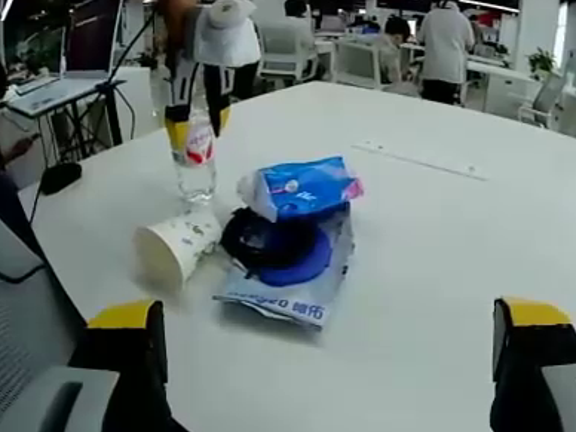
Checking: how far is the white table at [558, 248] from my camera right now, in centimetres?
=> 32.8 centimetres.
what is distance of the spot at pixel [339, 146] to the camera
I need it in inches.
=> 25.3 inches.
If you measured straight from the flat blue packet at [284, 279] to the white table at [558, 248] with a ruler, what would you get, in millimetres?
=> 388 millimetres.
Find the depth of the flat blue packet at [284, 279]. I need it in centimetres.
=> 31.4 centimetres.
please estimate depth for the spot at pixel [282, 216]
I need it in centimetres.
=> 33.7 centimetres.
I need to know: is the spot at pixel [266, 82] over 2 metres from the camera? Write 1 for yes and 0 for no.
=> 1
